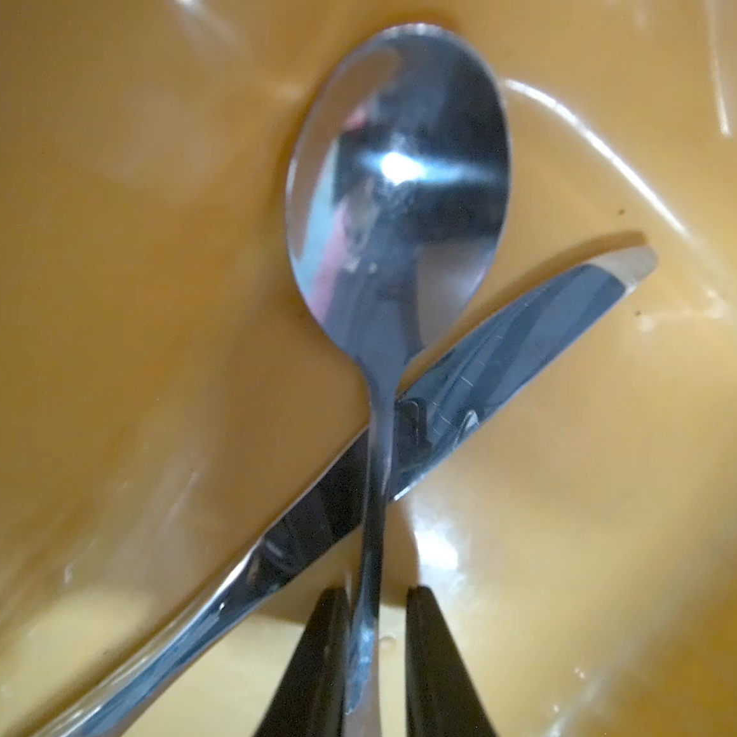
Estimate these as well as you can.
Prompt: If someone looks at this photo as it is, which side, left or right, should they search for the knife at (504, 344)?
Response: right

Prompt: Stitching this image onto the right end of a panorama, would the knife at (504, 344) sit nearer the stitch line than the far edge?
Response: no

